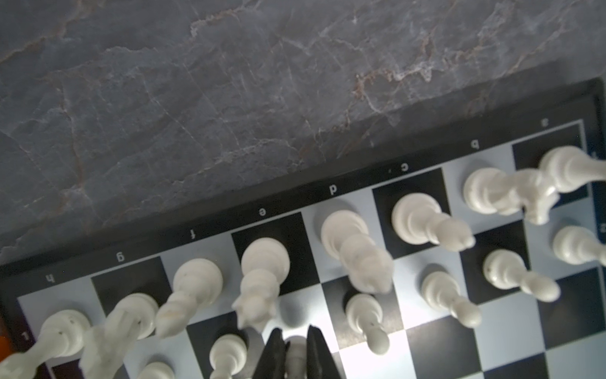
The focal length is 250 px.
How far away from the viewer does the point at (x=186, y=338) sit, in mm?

It's roughly 111 millimeters from the lens.

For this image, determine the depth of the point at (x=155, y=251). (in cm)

I'd estimate 10.6 centimeters.

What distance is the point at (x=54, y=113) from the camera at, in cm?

Its depth is about 11.5 centimeters.

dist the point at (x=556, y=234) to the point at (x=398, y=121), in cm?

8.4 centimeters

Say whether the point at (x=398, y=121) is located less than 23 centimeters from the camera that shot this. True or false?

true

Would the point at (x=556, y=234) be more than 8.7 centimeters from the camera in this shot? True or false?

true

